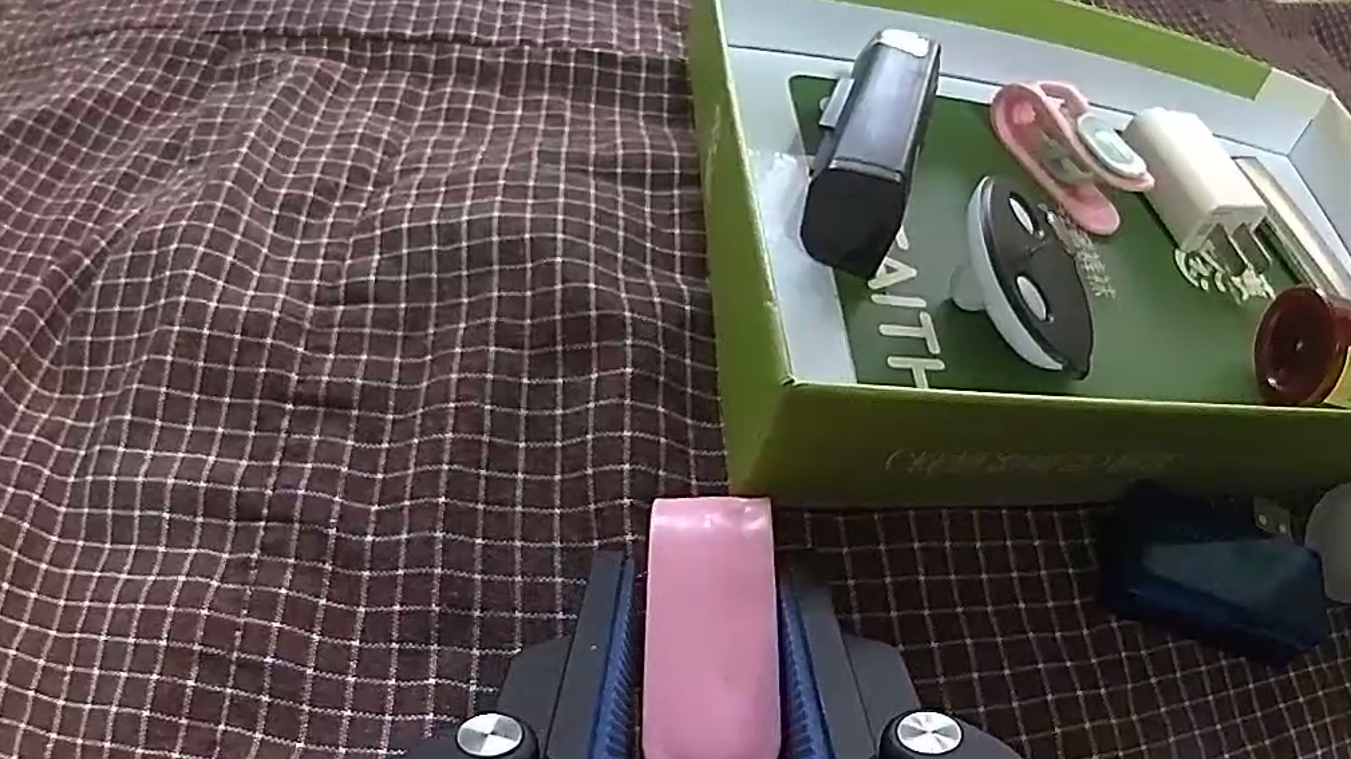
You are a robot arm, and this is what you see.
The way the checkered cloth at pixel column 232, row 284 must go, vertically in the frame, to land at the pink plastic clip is down.
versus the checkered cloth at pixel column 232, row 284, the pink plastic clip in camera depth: closer
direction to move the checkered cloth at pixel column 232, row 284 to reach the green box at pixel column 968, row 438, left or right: right
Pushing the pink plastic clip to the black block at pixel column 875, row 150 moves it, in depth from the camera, farther
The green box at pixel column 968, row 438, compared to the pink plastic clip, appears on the right side in the image.
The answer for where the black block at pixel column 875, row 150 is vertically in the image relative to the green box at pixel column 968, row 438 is up.
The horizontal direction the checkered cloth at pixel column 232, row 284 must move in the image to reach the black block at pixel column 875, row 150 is right.
